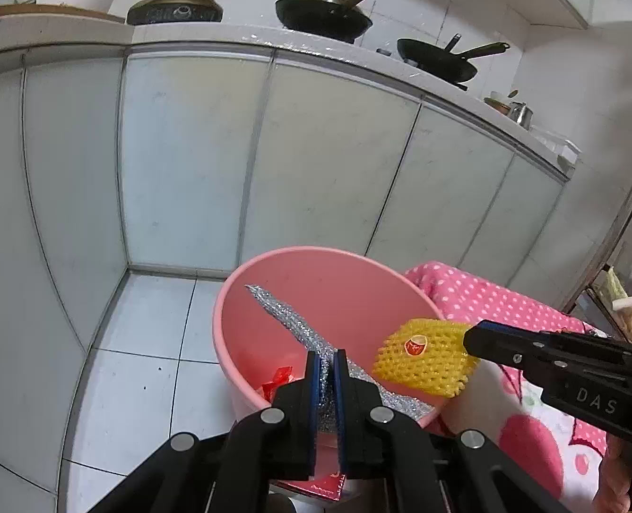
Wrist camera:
How much larger is the depth of the spot at pixel column 546, row 279 than that of the spot at pixel column 346, row 346? Answer in a sentence. -> The spot at pixel column 546, row 279 sits 56.6 centimetres further back.
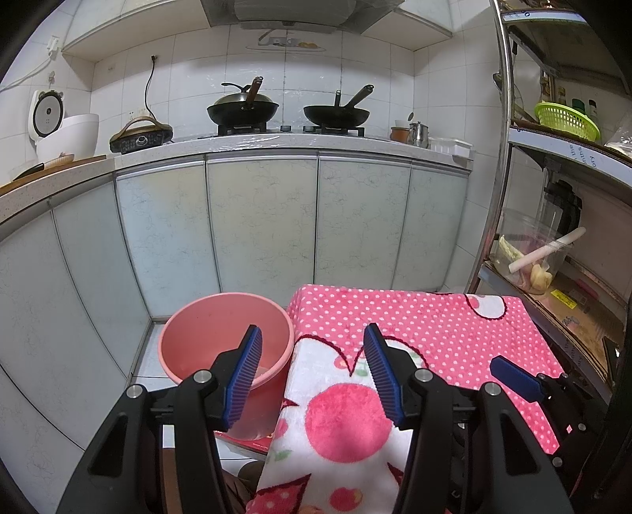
How much larger is the depth of the spot at pixel column 417, row 278 than that of the spot at pixel column 233, row 159? Answer in a sentence. -> The spot at pixel column 417, row 278 sits 45.6 centimetres further back.
